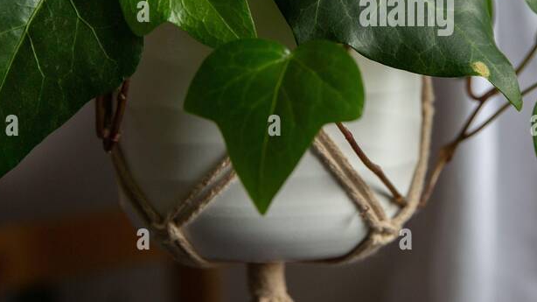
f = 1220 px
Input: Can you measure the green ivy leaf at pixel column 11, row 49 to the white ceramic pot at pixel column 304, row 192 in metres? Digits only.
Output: 0.125
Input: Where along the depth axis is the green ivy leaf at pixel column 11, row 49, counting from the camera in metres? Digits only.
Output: 0.451
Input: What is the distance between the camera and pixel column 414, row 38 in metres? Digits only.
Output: 0.451
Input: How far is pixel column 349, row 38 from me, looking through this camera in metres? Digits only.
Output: 0.452
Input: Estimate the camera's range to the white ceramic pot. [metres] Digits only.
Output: 0.487
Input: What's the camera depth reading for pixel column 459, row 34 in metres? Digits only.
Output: 0.456
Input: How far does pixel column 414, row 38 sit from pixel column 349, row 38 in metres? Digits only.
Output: 0.024
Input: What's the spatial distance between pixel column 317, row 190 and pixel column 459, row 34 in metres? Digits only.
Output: 0.089
